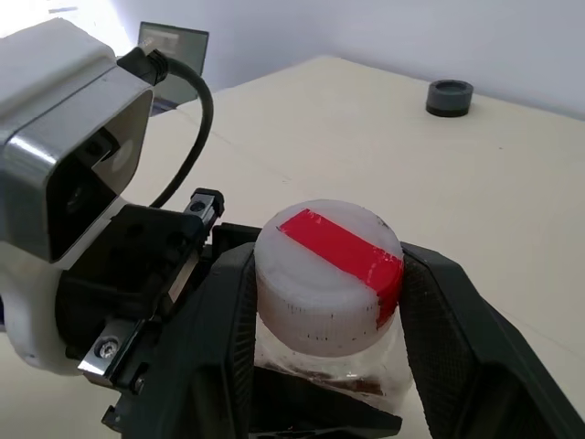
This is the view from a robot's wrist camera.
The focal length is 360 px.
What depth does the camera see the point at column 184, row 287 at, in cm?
13.4 cm
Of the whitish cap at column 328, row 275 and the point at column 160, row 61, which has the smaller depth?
the whitish cap at column 328, row 275
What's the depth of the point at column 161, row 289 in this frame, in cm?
11.7 cm
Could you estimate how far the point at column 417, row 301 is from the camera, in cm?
8.0 cm
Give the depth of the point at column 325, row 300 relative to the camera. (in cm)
8.0 cm
